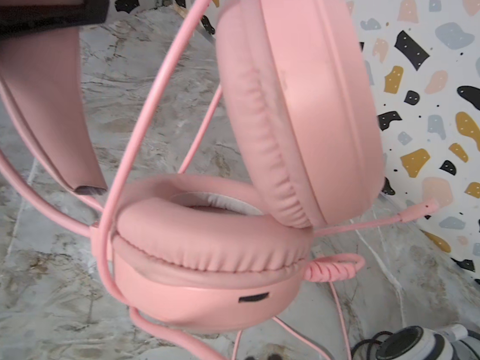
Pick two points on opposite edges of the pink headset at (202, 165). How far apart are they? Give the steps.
True size ≈ 15.3 cm
Endpoints: (97, 259), (354, 31)
Size in the image = √((354 - 97)² + (259 - 31)²) = 344 px
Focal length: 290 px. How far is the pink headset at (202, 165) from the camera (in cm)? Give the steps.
Depth = focal length × true size / size in the image = 290 × 15.3 / 344 = 12.9 cm
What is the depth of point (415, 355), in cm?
32.1
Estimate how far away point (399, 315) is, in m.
0.437
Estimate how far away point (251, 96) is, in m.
0.114
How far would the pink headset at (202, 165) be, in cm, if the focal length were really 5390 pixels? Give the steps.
Depth = focal length × true size / size in the image = 5390 × 15.3 / 344 = 239.7 cm
